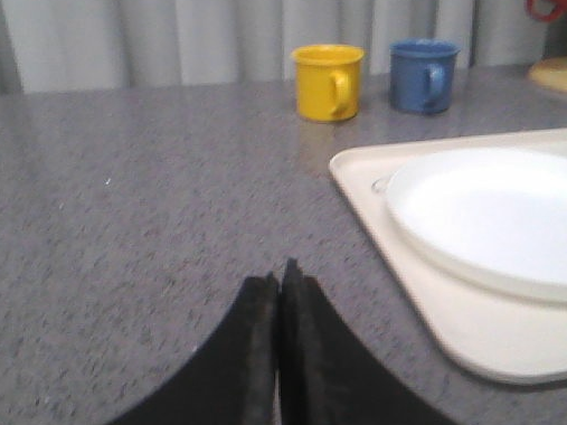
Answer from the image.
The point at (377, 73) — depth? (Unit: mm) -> Around 758 mm.
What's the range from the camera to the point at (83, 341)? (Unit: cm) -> Around 29.3 cm.
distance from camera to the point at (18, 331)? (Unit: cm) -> Around 30.2 cm.
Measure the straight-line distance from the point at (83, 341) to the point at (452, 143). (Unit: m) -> Around 0.351 m.
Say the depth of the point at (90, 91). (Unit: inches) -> Around 27.4 in.
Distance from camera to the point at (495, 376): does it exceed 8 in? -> Yes.
